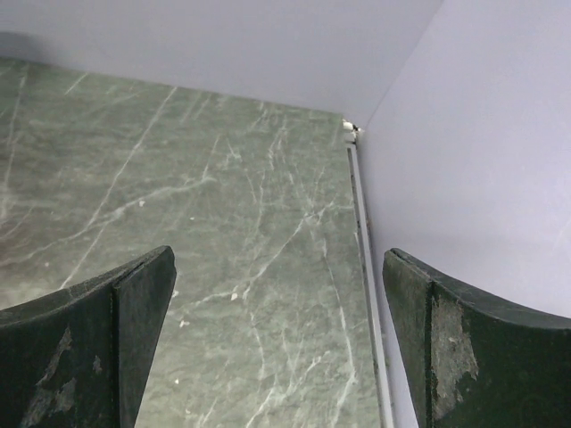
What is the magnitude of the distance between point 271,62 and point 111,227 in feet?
1.219

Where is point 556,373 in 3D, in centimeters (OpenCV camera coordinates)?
(4.3, 2.7, 5.7)

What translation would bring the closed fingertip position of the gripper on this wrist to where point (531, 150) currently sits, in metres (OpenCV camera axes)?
(0.227, -0.074, 0.175)

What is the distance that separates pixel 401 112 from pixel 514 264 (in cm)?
32.5

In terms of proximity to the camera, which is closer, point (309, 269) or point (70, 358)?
point (70, 358)

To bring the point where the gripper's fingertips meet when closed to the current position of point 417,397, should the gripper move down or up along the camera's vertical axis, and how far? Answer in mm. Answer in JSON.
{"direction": "down", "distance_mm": 43}

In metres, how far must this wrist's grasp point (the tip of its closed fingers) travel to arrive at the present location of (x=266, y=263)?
0.374

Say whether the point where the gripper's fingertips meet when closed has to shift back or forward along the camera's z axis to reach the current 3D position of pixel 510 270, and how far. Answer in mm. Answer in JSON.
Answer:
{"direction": "forward", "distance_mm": 183}

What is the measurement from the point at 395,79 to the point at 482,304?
0.599m

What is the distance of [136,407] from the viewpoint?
4.45 inches

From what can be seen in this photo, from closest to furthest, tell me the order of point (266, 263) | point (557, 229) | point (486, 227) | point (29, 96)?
point (557, 229) → point (486, 227) → point (266, 263) → point (29, 96)

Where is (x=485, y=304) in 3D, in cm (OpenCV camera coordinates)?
(4.7, 2.3, 8.5)

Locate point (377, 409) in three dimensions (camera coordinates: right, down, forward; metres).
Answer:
(0.112, 0.260, 0.455)

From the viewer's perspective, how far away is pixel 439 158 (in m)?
0.462

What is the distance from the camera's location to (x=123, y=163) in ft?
1.771

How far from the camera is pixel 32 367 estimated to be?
65 mm

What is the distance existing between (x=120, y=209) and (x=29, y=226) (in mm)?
112

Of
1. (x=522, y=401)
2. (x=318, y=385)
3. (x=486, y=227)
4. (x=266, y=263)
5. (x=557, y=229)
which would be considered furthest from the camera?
(x=266, y=263)

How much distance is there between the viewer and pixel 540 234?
1.008 ft

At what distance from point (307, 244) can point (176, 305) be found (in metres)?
0.210

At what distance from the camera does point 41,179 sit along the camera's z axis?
49.6cm

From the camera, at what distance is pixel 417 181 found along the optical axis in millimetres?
507

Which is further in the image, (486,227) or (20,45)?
(20,45)

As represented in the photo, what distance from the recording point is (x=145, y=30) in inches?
21.57

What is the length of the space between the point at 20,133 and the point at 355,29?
1.748 ft

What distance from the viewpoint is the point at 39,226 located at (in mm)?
464

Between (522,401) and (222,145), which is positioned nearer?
(522,401)
